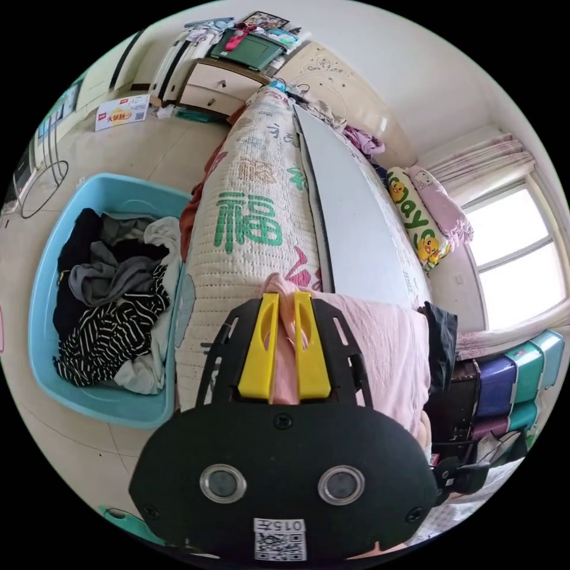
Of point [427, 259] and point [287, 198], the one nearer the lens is point [287, 198].
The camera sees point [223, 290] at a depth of 17.2 cm.
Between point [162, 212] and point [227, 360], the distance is 51.3 cm.
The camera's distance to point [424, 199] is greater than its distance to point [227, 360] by 95.3 cm.
